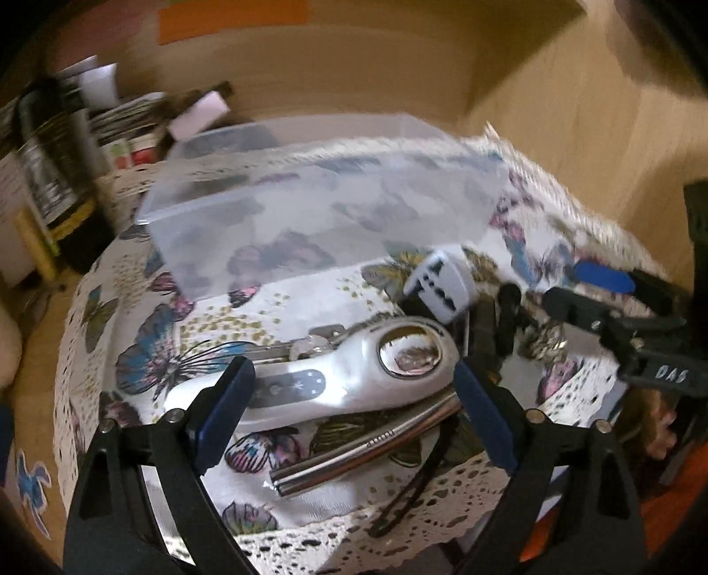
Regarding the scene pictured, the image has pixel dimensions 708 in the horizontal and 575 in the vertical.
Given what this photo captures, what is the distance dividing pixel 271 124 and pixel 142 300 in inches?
7.78

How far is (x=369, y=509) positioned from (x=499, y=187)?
231 mm

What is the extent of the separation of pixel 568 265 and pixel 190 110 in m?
0.434

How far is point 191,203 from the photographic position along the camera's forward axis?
4.48 inches

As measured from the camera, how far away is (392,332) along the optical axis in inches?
4.82

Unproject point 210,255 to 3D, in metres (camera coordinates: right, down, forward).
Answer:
(-0.083, -0.017, 0.142)

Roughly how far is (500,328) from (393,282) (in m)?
0.079

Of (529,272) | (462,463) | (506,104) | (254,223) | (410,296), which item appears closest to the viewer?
(462,463)

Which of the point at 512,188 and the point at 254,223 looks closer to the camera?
the point at 254,223

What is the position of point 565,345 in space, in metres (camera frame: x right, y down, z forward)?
(0.138, 0.039, 0.134)

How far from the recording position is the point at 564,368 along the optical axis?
14.2cm

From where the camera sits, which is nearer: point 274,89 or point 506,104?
point 274,89

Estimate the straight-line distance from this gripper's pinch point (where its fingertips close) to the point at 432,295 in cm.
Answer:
5.8

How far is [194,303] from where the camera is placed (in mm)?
161

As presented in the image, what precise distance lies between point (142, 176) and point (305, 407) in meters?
0.289

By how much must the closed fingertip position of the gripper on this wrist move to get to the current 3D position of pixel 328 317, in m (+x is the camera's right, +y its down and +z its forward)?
(-0.015, -0.015, 0.034)

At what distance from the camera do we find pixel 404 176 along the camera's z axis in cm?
15.2

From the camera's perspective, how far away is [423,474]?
0.341 feet

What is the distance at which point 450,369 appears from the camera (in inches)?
4.63

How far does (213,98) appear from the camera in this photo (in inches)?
8.88

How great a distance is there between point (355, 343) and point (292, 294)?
0.070m

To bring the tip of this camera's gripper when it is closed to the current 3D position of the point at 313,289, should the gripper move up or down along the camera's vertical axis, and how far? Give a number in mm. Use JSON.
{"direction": "up", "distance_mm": 33}

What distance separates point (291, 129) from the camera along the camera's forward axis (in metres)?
0.243

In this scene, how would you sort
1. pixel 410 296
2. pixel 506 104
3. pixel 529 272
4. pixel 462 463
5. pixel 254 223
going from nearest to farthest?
pixel 462 463, pixel 254 223, pixel 410 296, pixel 529 272, pixel 506 104

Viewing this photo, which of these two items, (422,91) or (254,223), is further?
(422,91)

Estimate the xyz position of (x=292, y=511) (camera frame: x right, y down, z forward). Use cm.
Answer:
(-2.7, 10.1, 8.7)

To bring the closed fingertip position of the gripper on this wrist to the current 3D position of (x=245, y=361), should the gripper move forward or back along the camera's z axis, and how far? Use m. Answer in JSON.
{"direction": "back", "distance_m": 0.028}
